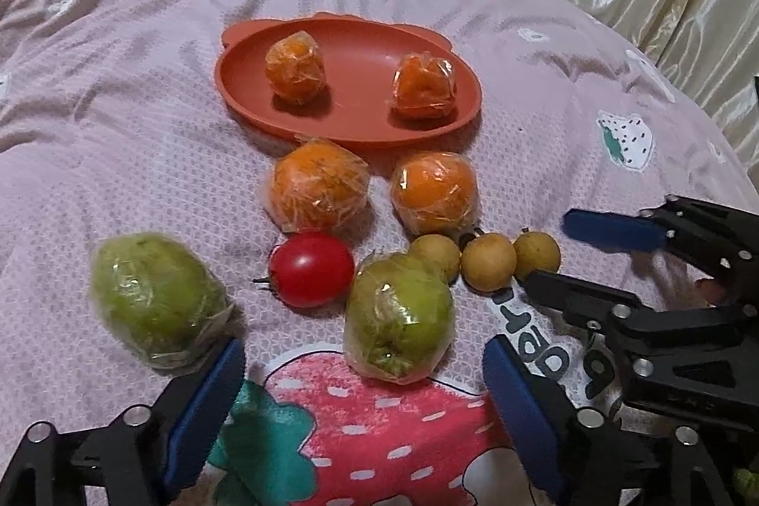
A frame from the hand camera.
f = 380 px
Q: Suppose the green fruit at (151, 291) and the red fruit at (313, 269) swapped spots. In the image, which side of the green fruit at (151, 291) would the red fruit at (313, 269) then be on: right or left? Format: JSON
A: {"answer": "left"}
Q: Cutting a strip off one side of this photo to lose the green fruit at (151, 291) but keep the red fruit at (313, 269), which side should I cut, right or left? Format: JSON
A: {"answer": "left"}
